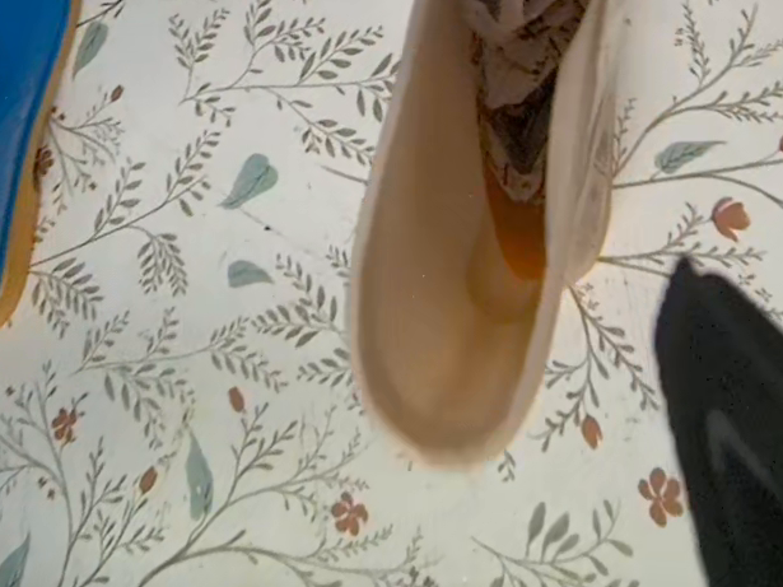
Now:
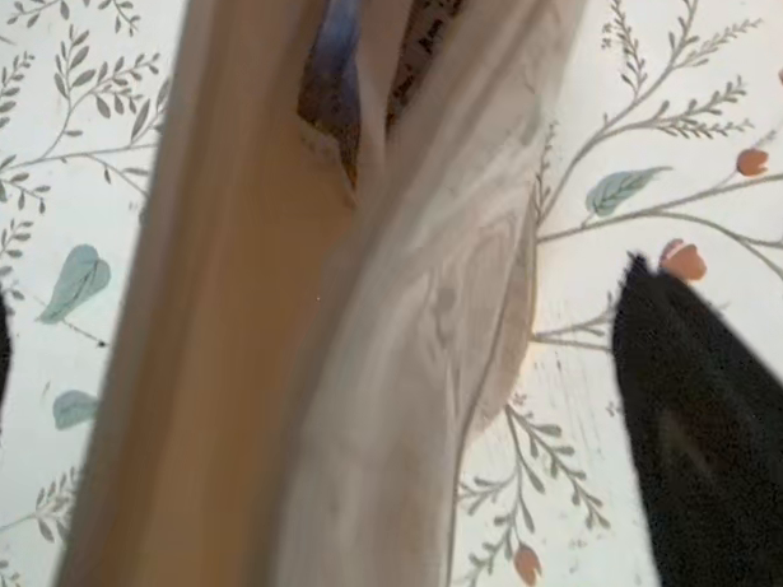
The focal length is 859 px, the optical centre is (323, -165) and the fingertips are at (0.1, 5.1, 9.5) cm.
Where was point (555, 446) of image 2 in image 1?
[619, 344]
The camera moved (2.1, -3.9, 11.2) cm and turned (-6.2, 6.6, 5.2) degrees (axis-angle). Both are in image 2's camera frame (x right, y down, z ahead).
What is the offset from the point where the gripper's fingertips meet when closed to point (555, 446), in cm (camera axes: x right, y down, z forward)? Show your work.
Same point in image 1: (619, 344)
Lens distortion: small
Without the rotation = (619, 344) rotated by (6.2, -6.6, -5.2) degrees = (536, 190)
Parallax in y = 190 - 446 = -256 px
Pixels from centre = 190 - (-165) = 355 px
Depth = (focal length × move down - pixels from centre × move ahead) / parallax = (859 × (-3.9) - 355 × 11.2) / (-256) = (-3350.1 - 3976) / (-256) = -7326.1 / (-256) = 28.6 cm
Right of the camera ≈ 7.8 cm
Down from the camera ≈ 19.0 cm
From the fingertips = (right, down, depth) - fingertips = (7.8, 19.0, 28.6) - (0.1, 5.1, 9.5) = (7.7, 13.9, 19.1) cm
If I closed now, would that point be between the fingertips? no
